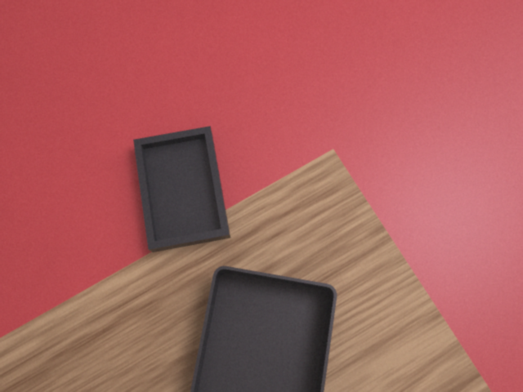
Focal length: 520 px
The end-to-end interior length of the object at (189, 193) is 8.1 centimetres.
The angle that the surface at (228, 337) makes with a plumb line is 90 deg.
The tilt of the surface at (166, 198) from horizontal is 0 deg.
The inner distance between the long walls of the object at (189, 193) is 5.3 centimetres.
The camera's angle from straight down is 14 deg.
